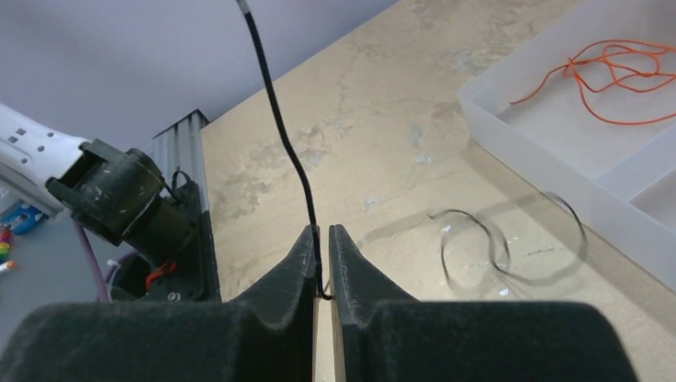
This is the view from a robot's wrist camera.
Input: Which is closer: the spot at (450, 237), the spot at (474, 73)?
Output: The spot at (450, 237).
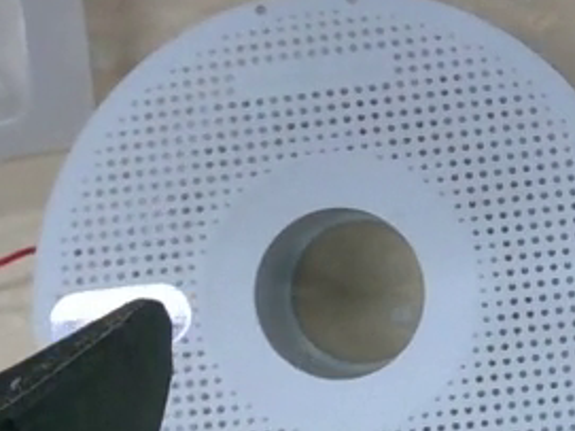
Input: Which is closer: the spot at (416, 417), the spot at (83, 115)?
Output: The spot at (416, 417).
